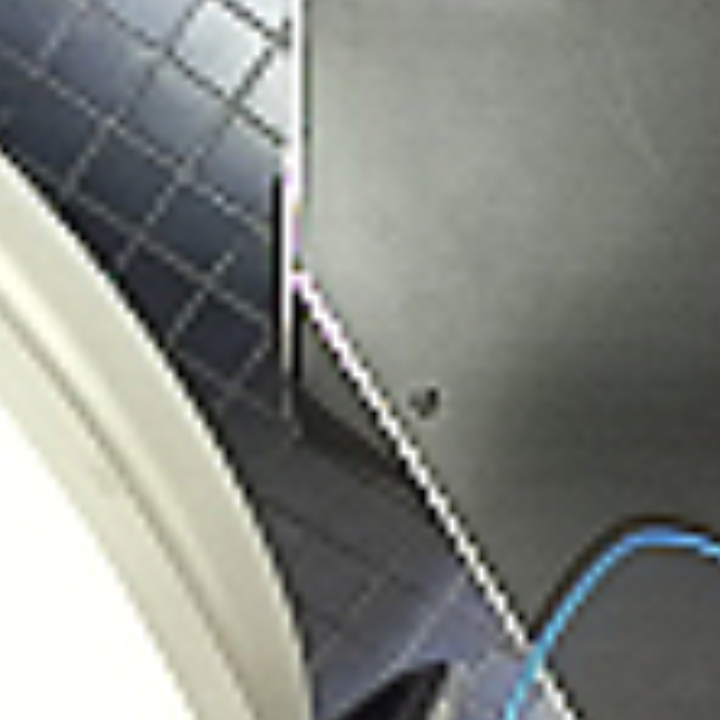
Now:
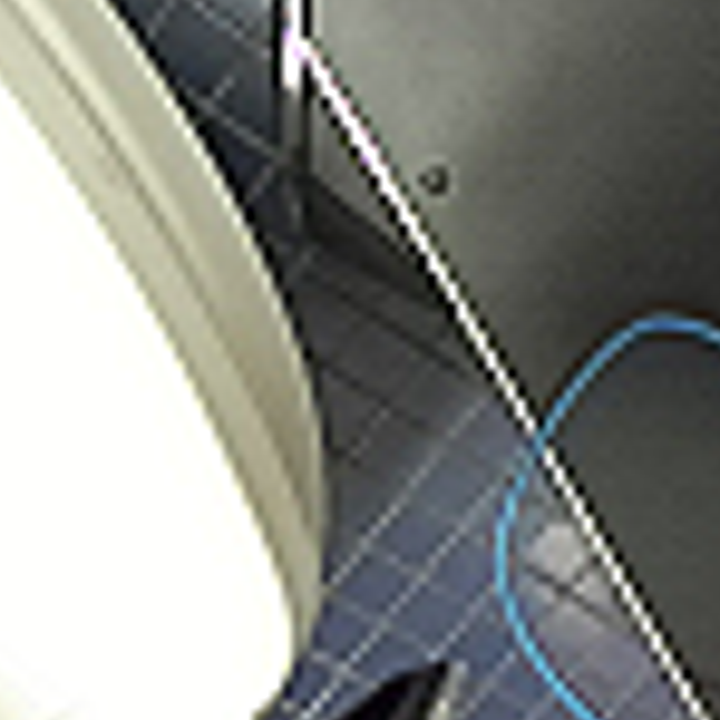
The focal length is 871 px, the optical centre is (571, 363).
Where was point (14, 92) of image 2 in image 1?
[14, 417]
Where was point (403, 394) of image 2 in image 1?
[396, 558]
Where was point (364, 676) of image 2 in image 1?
out of view
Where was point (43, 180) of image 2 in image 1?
[38, 497]
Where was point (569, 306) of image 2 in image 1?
[558, 520]
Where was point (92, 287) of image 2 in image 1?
[81, 597]
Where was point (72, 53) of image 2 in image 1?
[73, 357]
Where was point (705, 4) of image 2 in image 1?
[683, 228]
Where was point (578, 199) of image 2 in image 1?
[566, 415]
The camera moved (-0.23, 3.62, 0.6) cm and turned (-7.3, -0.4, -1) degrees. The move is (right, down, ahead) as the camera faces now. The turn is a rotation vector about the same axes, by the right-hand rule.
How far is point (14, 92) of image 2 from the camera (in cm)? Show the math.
Same point in image 1: (14, 417)
Lens distortion: small
Without the rotation = (14, 417) rotated by (7.3, 0.4, 1) degrees = (22, 296)
Shift in y = 296 − 92 = 204 px
Pixels from centre = 296 − 363 = -67 px
Depth = (focal length × move down − pixels from centre × move ahead) / shift = (871 × 3.62 − (-67) × 0.6) / 204 = (3153.02 − (-40.2)) / 204 = 3193.22 / 204 = 15.7 cm
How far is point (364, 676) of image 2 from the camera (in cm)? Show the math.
Same point in image 1: out of view, so can't triangulate
Depth by eye ≈ 70.4 cm
